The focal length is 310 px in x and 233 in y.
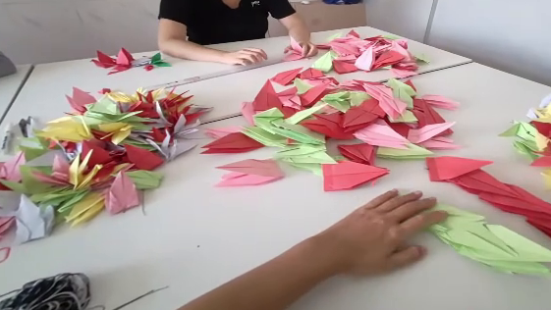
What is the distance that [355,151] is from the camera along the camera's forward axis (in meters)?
0.544

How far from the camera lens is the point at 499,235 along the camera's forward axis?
1.287ft

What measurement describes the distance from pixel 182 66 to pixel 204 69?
0.265 feet

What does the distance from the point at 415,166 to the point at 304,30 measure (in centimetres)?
91.4

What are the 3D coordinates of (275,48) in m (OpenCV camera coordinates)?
(-0.009, -0.465, 0.990)

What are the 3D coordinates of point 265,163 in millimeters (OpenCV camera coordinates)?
(-14, 17, 575)

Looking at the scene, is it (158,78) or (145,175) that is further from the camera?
(158,78)

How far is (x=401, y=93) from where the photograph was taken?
0.697m

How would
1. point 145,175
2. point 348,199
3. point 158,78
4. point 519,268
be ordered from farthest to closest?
point 158,78
point 145,175
point 348,199
point 519,268

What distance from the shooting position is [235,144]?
625mm

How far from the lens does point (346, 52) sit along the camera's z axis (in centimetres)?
93.2

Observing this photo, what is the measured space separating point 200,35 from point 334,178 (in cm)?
103.2

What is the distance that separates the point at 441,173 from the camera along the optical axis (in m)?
0.516

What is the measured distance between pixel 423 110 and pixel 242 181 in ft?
1.301

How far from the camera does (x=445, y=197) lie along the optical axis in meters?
0.477

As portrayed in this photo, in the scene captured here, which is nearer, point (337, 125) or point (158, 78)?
point (337, 125)

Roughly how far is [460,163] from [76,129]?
2.124 feet

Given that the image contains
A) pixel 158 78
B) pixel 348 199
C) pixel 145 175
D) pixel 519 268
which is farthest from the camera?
pixel 158 78

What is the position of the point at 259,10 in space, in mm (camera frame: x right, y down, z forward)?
(-86, -772, 1166)

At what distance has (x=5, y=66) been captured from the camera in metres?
0.999

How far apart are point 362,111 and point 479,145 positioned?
0.246m

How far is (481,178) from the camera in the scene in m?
0.492
